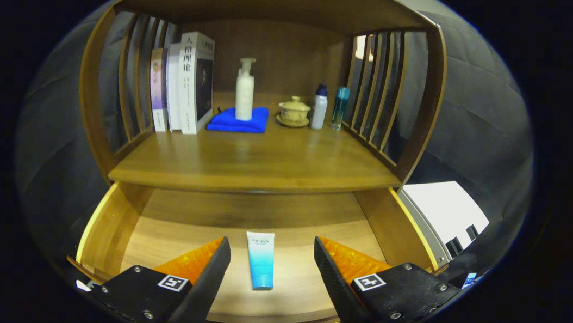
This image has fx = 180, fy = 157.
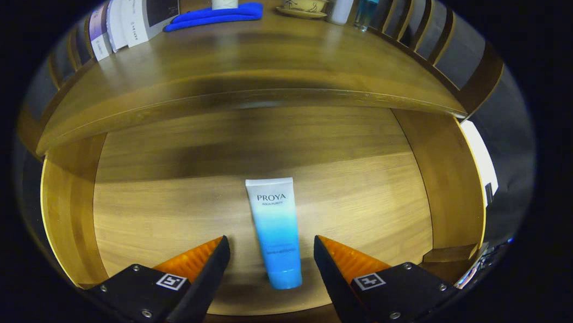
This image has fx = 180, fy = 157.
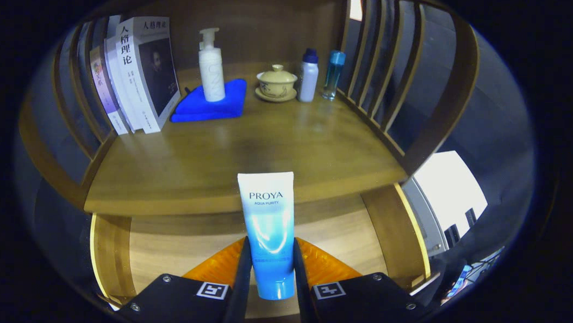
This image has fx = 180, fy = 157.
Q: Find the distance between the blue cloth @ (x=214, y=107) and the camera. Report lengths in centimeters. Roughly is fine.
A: 29 cm
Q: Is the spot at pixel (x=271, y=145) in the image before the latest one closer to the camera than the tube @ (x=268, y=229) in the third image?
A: no
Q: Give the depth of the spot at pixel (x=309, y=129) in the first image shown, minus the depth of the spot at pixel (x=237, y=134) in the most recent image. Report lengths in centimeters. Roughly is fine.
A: 20 cm
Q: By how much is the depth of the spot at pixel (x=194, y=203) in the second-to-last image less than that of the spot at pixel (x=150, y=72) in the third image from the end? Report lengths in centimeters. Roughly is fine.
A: 9 cm
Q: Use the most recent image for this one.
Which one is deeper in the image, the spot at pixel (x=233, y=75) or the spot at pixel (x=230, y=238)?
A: the spot at pixel (x=233, y=75)
